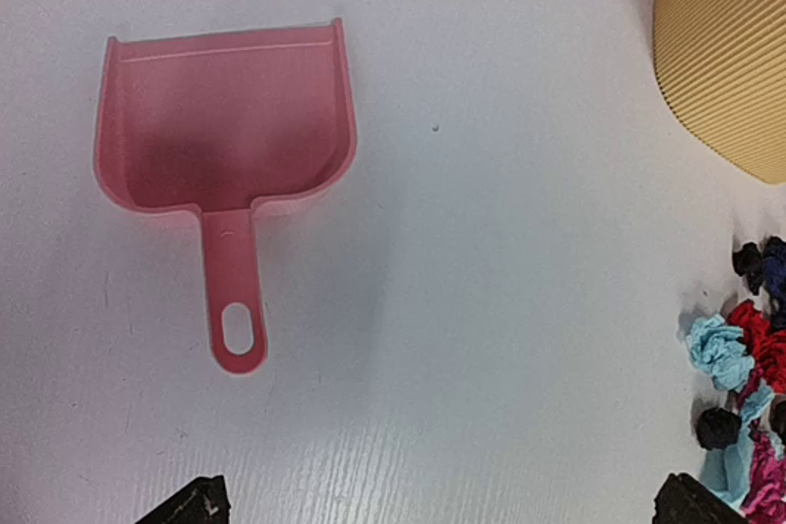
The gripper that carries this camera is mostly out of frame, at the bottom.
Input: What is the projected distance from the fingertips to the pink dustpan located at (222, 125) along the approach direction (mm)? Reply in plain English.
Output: Along the tool axis, the pink dustpan located at (222, 125) sits beyond the tool tip by 199 mm.
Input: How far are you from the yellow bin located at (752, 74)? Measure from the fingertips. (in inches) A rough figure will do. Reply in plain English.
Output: Straight-line range from the fingertips to the yellow bin located at (752, 74): 14 in.
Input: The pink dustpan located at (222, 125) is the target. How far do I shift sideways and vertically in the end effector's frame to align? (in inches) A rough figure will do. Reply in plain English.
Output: Aligning the claw with the pink dustpan located at (222, 125) in the end effector's frame takes 5 in left and 2 in up.
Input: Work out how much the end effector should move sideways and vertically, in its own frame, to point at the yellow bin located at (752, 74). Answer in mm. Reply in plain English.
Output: In the gripper frame, pointing the fingers straight at the yellow bin located at (752, 74) calls for a shift of 220 mm right and 80 mm up.
